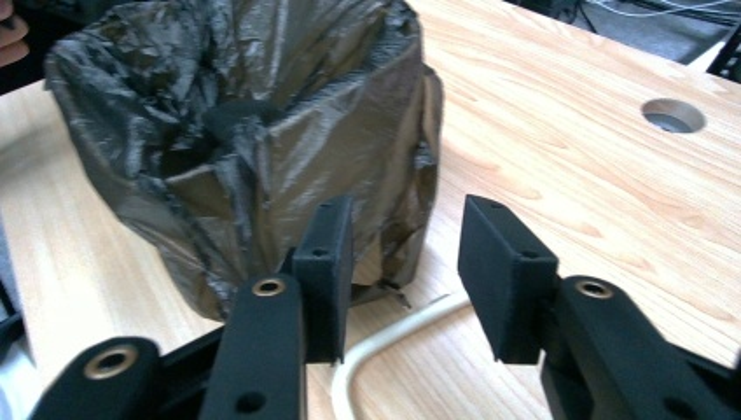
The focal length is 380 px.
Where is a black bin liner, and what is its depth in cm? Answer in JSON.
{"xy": [289, 137], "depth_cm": 15.7}
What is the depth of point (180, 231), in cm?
15.6
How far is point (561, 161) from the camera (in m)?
0.319
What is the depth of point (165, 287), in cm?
27.6
